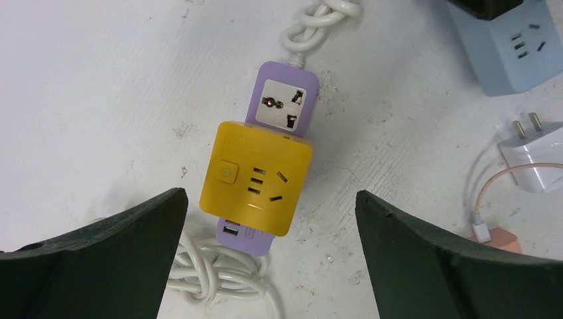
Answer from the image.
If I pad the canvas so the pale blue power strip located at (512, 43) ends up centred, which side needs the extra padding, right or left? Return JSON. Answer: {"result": "right"}
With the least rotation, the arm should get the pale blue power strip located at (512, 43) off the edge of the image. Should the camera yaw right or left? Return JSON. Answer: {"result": "left"}
